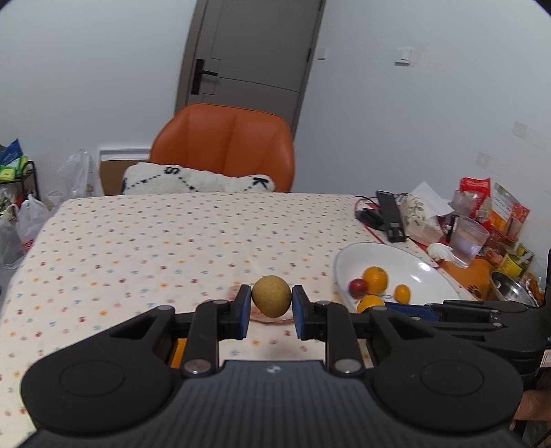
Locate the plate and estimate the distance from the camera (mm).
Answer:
(413, 262), 373 mm

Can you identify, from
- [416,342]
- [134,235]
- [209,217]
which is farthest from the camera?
[209,217]

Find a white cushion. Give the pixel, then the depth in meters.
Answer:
[196,179], 0.740 meters

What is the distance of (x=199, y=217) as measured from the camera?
428 millimetres

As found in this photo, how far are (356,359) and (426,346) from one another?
0.022m

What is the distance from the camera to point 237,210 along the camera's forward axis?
48.1 centimetres

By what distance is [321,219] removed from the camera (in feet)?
1.689

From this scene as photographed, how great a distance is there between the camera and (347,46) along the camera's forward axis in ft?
4.086

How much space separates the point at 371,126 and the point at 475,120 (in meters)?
0.590

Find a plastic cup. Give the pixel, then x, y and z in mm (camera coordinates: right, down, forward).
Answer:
[470,238], at (433, 18, 442)

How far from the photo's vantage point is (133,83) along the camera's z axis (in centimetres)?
121.8

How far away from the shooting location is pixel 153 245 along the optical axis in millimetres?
334

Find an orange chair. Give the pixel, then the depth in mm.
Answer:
(224, 145), 831 mm

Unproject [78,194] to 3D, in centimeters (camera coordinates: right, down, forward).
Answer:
(-112.9, -20.7, 115.8)

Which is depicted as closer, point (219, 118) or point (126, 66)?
point (219, 118)

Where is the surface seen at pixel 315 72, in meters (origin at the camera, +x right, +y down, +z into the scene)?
(0.298, -1.127, 1.570)

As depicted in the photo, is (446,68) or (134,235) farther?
(446,68)

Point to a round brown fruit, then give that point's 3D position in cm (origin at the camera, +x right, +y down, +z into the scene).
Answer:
(271, 298), at (-0.1, 4.0, 14.9)

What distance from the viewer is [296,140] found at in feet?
6.097

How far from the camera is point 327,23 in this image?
1.361m

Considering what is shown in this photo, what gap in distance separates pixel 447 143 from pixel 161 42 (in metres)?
1.643

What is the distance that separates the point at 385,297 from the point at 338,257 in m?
0.094
